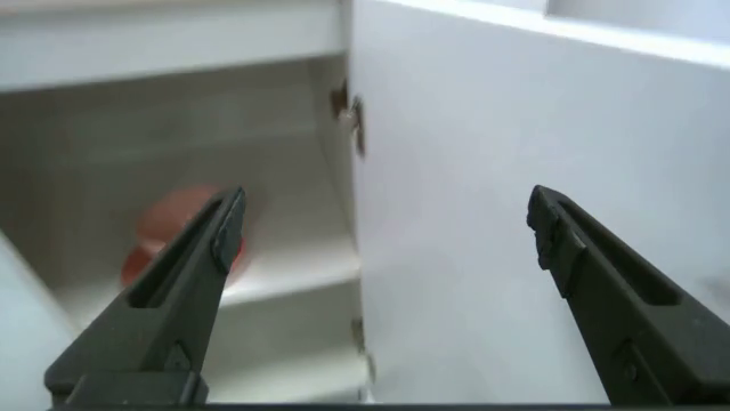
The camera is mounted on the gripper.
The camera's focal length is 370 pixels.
Where along the depth axis is the point at 519,304, counting from the camera?
A. 0.309 m
B. 0.214 m
-> B
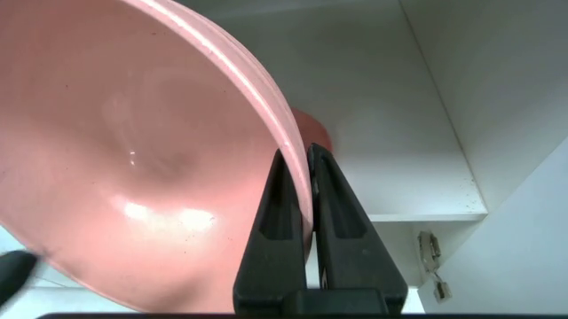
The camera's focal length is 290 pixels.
Where along the depth axis is the point at 448,95, counting from the camera?
A. 0.377 m
B. 0.184 m
-> A
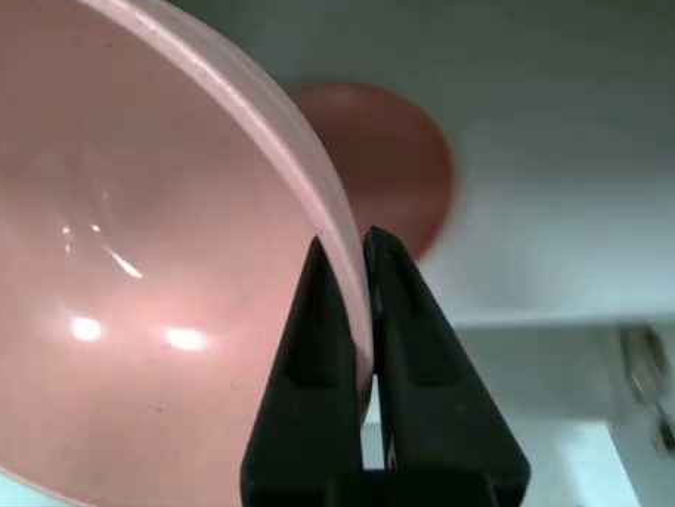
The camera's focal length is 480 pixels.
Where along the depth axis is the point at 461,414, counting from the camera?
A. 0.133 m
B. 0.022 m
C. 0.040 m
D. 0.073 m
-> D
